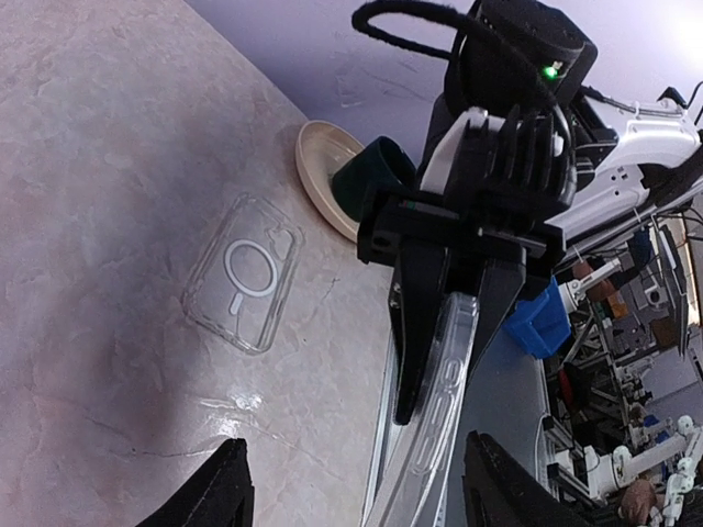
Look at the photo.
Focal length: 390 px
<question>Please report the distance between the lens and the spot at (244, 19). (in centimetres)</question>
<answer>Depth: 52.1 cm.</answer>
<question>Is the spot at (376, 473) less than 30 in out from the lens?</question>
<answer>Yes.</answer>
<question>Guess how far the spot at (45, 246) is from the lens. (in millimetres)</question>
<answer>Approximately 198 mm.</answer>
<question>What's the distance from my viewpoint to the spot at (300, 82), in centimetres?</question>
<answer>Depth: 58.9 cm.</answer>
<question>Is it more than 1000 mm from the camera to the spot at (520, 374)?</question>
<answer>No.</answer>
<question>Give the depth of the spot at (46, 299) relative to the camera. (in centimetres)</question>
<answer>18.7 cm, roughly.</answer>
